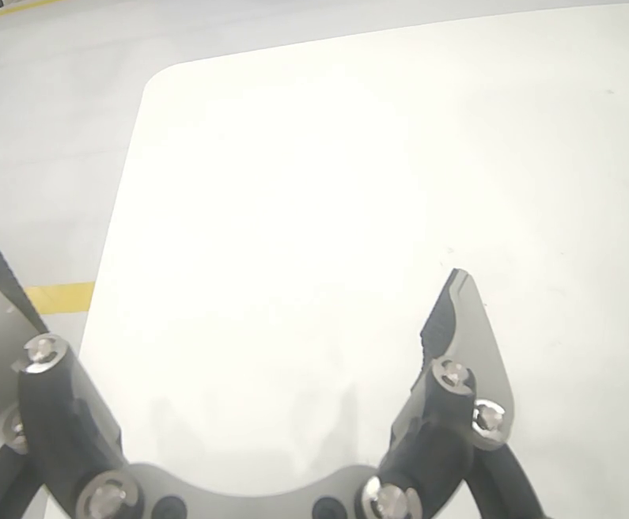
> Please estimate how far the spot at pixel (243, 216) lies from the bare tabletop near (395, 153). [cm] Leave out the unit.
16.2
> How far is the spot at pixel (377, 349) located from the spot at pixel (307, 311)? [cm] Leave out the unit.
5.8
> Give the depth of the bare tabletop near (395, 153) relative to the camera. [cm] Leave out the unit.
38.6
> Judging from the image, how far is the spot at pixel (320, 333) from the spot at pixel (177, 342)? [cm] Leave out the unit.
11.0
> Of the spot at pixel (177, 342) and the spot at pixel (243, 216), which has the smaller depth?
spot at pixel (177, 342)
> Is the spot at pixel (528, 469) at less than 10 centimetres from the camera? (yes/no)
no
> For this image, is the spot at pixel (307, 311) less than 10 centimetres away from the camera? (yes/no)
no
> how far away is the spot at pixel (528, 469) from the spot at pixel (288, 297)
[cm] Leave out the unit.
18.4
